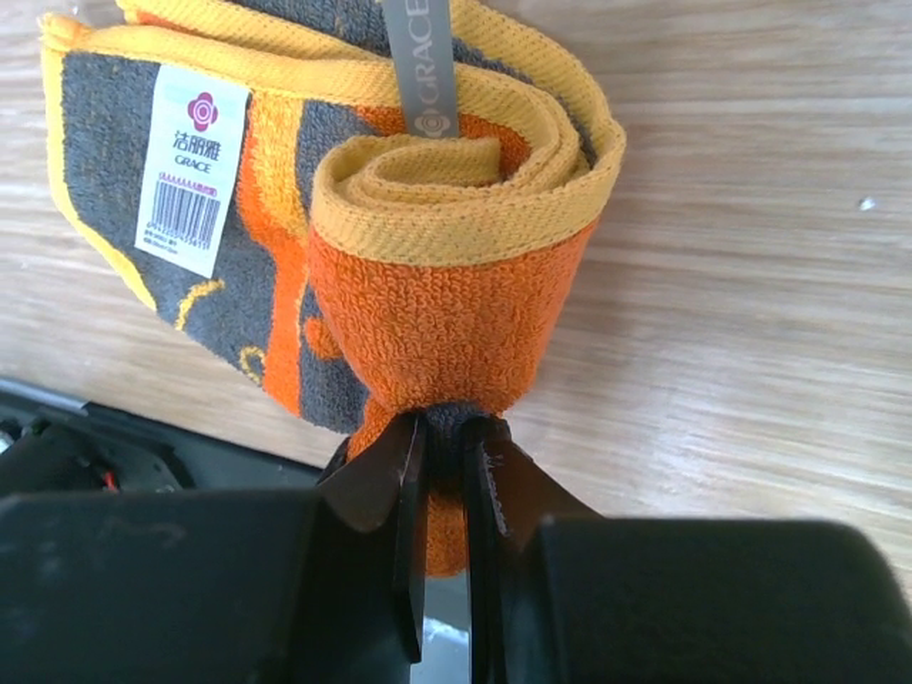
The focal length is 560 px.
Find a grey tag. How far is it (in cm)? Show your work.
Pixel: (419, 29)
Opposite edges: (396, 70), (454, 65)
Size in the image = √((454 - 396)² + (70 - 65)²) = 58 px
True size ≈ 1.2 cm
Distance = focal length · true size / size in the image = 560 · 1.2 / 58 = 11.6 cm
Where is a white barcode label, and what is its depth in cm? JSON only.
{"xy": [197, 110], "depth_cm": 13.9}
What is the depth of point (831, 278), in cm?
12.0
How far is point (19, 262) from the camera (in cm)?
26.2
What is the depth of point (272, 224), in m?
0.147
